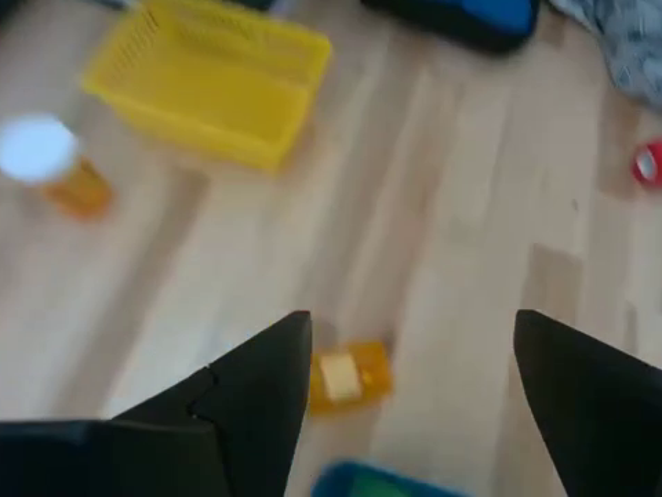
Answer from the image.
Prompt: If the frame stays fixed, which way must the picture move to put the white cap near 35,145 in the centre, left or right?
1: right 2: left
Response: 1

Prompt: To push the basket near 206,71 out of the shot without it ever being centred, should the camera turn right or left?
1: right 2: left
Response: 1

